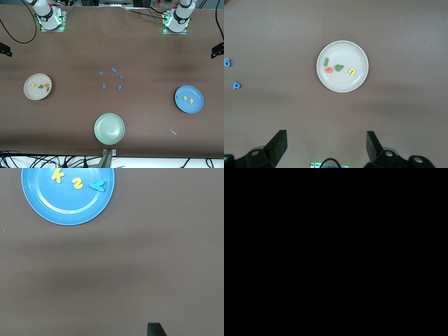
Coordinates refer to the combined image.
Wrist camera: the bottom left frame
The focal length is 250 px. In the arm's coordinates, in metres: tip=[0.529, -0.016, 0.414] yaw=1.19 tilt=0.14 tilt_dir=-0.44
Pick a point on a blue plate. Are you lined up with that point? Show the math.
Blue plate: at (67, 176)
Where the gripper would land: (86, 220)
Gap right in the picture ≈ -0.041 m
Gap up in the picture ≈ 0.095 m
Picture right, in the arm's axes = (cos(yaw), sin(yaw)) = (cos(1.19), sin(1.19)) = (0.372, 0.928)
Picture up, in the arm's axes = (-sin(yaw), cos(yaw)) = (-0.928, 0.372)
Move = gap right * picture right + gap up * picture up = -0.041 * (0.372, 0.928) + 0.095 * (-0.928, 0.372) = (-0.103, -0.003) m
Target = tip + move = (0.529, -0.016) + (-0.103, -0.003) = (0.426, -0.019) m
Length of the move = sqrt((-0.103)^2 + (-0.003)^2) = 0.103 m
Lined up (within 0.02 m)? 0.103 >= 0.02, so no
